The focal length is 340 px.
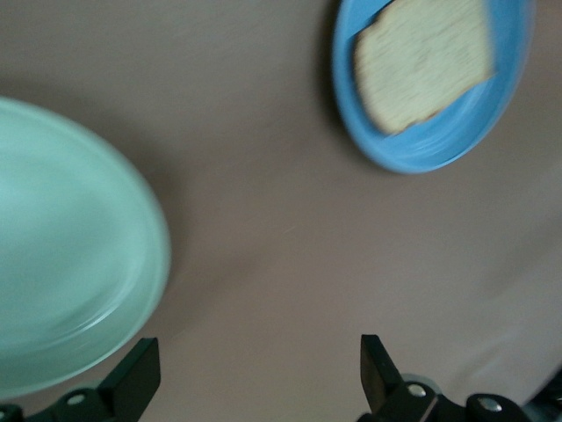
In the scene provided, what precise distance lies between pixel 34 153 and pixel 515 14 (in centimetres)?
39.8

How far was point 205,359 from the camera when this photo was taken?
32.2 centimetres

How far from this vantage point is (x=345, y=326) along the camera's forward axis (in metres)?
0.382

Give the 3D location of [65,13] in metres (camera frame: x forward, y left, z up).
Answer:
(0.198, 0.128, 0.118)

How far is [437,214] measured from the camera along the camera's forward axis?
37.8 centimetres

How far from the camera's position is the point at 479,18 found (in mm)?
295

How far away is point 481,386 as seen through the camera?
1.832ft

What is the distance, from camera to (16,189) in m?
0.211

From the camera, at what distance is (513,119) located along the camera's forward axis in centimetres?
37.2

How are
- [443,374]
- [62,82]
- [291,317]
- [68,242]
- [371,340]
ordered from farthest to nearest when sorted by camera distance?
[443,374] → [291,317] → [68,242] → [62,82] → [371,340]

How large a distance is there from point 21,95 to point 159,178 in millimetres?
93

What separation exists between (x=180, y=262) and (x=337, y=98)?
18.8cm

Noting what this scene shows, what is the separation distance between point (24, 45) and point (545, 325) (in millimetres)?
761

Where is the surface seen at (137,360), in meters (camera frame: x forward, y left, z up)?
(0.127, 0.055, -0.055)

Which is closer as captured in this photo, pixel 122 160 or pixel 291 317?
pixel 122 160

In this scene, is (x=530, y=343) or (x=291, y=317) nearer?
(x=291, y=317)

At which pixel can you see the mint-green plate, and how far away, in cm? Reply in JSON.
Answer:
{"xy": [69, 263], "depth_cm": 23.8}

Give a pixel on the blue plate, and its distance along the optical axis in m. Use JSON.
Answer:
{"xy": [421, 155], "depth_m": 0.320}

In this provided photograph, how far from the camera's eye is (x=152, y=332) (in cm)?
29.1
